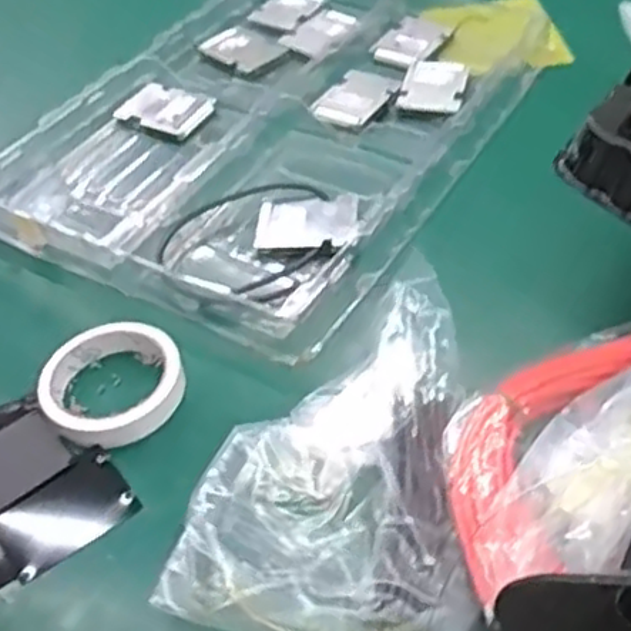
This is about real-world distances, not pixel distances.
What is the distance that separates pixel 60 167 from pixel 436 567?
1.703 ft

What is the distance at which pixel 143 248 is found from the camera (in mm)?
689

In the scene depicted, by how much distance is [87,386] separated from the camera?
0.609m

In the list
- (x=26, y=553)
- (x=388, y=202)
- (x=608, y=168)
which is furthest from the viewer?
(x=388, y=202)

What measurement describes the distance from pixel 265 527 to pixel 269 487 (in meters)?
0.024

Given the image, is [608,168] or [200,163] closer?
[608,168]

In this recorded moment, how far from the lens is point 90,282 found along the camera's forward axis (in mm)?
702

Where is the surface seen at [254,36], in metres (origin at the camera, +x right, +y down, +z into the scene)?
(-0.063, -0.297, 0.912)

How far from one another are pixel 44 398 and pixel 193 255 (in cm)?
18.4

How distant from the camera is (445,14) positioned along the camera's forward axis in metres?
0.888

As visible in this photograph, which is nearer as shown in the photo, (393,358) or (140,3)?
(393,358)

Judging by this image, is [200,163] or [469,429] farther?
[200,163]

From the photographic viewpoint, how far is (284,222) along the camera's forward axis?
27.29 inches

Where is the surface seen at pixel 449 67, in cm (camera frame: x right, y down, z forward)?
(13.1, -24.1, 82.2)

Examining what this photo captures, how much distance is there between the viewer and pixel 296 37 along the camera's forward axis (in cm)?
88.8

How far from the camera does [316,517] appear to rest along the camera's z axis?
50.1cm

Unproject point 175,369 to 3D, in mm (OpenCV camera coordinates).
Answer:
(-92, 36, 582)

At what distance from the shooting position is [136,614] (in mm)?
485

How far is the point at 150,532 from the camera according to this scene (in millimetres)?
521

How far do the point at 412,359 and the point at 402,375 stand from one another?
17 millimetres

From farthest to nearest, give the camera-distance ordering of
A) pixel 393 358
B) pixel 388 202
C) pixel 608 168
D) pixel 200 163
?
pixel 200 163, pixel 388 202, pixel 393 358, pixel 608 168

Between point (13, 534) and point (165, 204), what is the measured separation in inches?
11.57

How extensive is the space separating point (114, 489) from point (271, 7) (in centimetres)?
60.9
